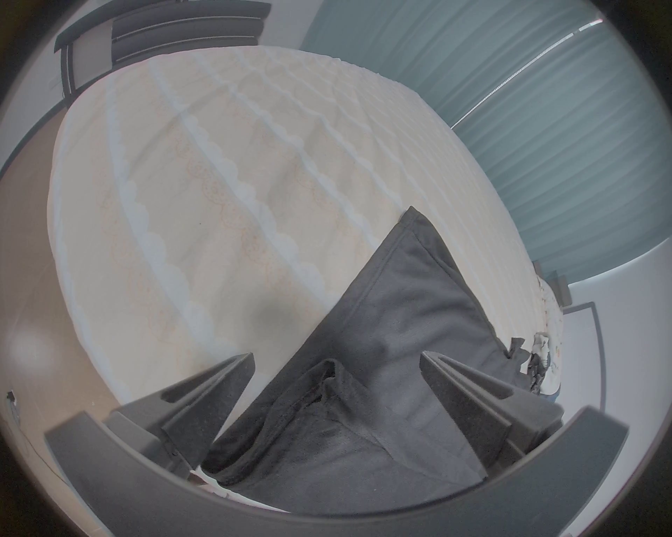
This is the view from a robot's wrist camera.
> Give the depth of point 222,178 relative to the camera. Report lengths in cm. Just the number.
12.0
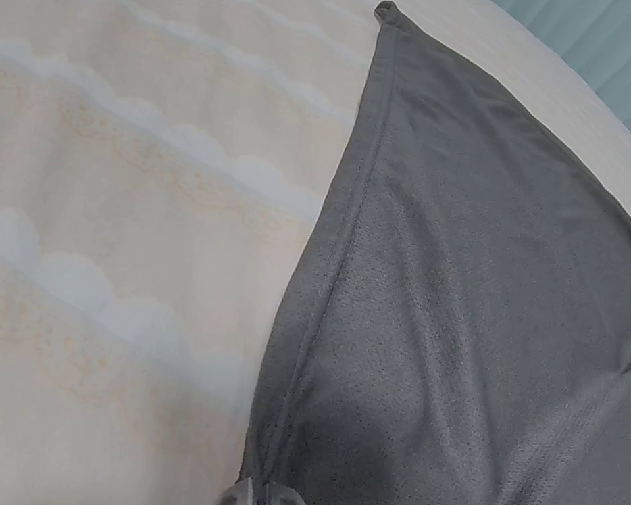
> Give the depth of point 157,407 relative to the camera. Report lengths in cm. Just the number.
8.4
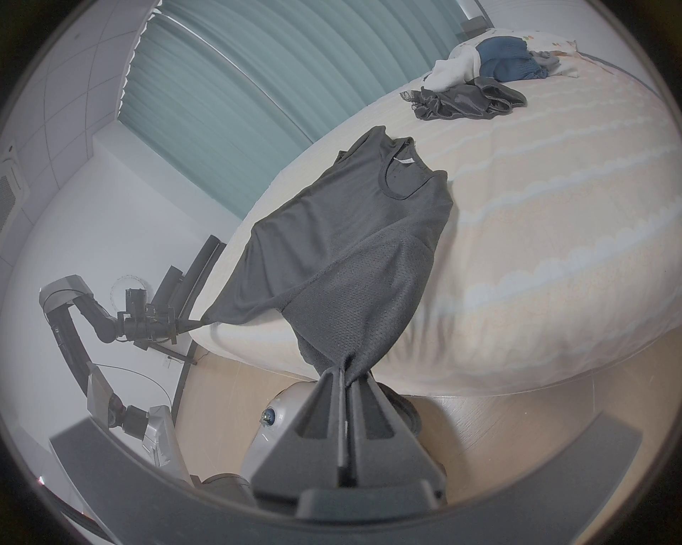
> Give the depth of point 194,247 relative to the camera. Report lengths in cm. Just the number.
203.4
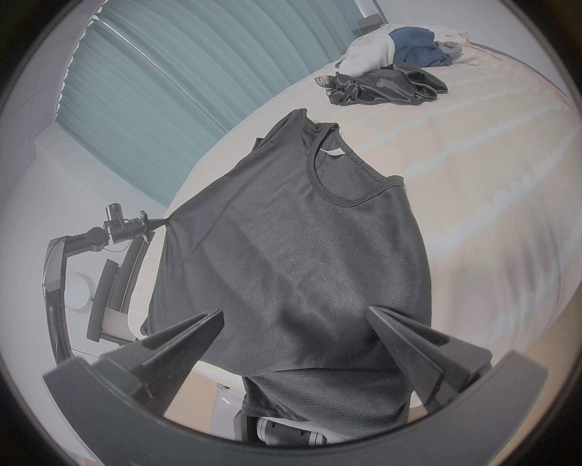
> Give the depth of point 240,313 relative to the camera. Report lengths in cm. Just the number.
15.6
